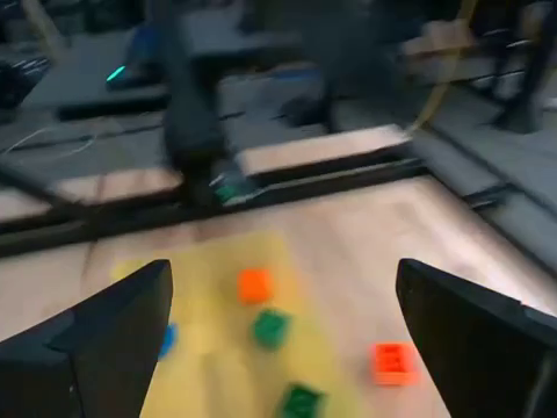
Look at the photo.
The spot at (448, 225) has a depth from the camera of 54.1 centimeters.
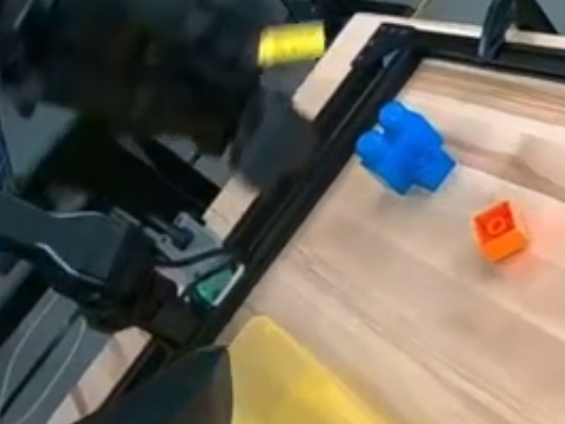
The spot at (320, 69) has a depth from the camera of 84.7 centimeters.
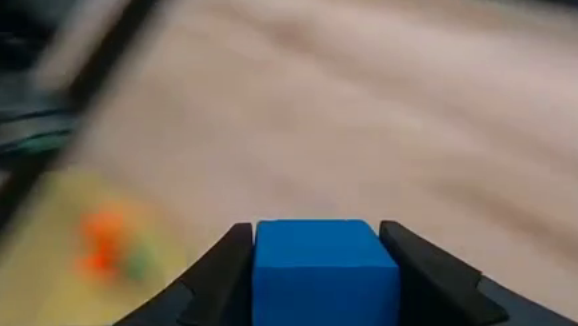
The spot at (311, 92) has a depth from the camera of 35.7 centimeters.
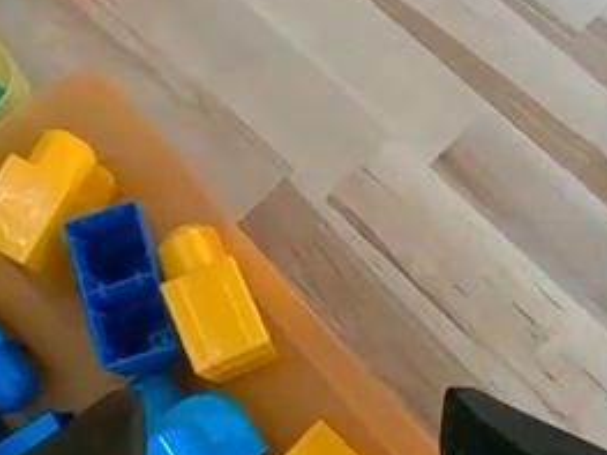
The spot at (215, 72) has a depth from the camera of 38.6 centimeters.
